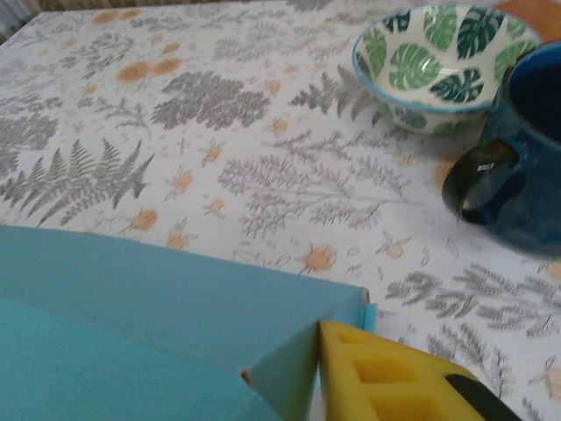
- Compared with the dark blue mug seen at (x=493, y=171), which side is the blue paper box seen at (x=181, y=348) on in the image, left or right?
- Left
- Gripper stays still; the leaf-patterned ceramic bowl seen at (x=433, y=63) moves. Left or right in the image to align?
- Left
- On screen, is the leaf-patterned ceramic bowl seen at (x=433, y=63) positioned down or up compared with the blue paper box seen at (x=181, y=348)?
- Up
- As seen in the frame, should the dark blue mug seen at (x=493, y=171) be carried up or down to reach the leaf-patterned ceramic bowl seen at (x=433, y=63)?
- Up
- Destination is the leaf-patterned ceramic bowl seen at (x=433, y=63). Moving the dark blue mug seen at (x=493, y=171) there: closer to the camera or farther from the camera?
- Farther
